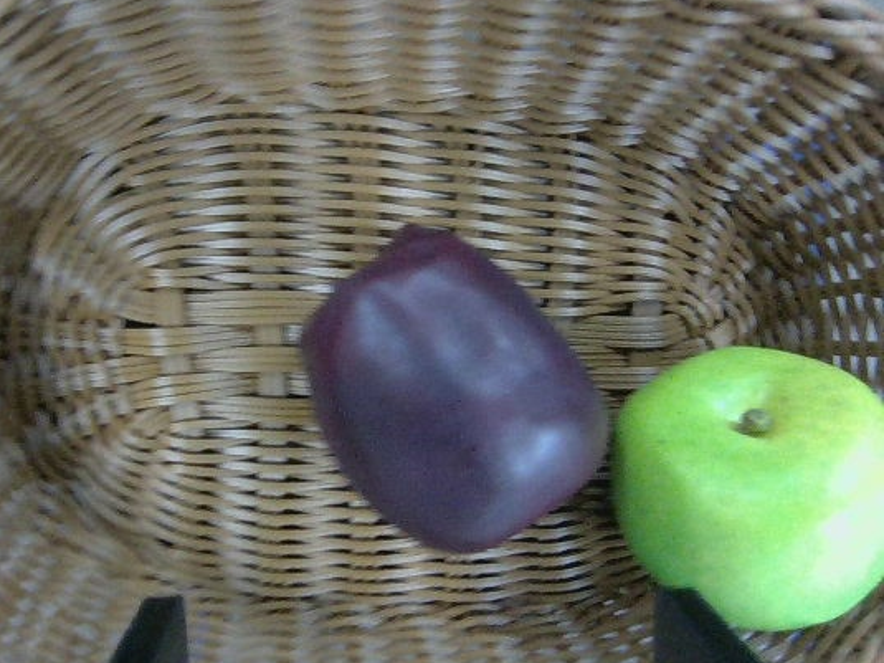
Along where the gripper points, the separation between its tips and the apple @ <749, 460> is 2.1 inches.
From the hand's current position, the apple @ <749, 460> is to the right.
